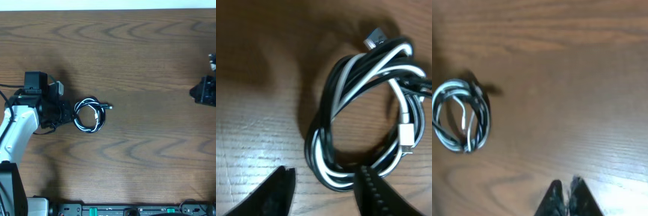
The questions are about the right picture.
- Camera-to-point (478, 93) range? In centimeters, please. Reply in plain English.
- Seen from the camera, point (478, 93) lies at a depth of 39.4 cm.
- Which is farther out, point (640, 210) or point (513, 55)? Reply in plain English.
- Of point (640, 210) and point (513, 55), the one sitting further away is point (513, 55).
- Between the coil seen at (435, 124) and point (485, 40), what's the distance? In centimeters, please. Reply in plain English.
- The real-world distance between the coil seen at (435, 124) and point (485, 40) is approximately 16.4 cm.
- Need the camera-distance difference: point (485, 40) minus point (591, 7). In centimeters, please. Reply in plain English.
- Depth-wise, point (485, 40) exceeds point (591, 7) by 9.7 cm.
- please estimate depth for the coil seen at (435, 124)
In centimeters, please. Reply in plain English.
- The range from the camera to the coil seen at (435, 124) is 42.0 cm.
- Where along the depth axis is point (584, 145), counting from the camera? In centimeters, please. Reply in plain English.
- From the lens, point (584, 145) is about 30.5 cm away.
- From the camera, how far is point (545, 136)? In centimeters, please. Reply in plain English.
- The z-distance from the camera to point (545, 136) is 33.8 cm.
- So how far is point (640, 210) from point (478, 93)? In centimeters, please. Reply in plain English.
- Measured in 3D, the distance from point (640, 210) to point (478, 93) is 28.6 cm.
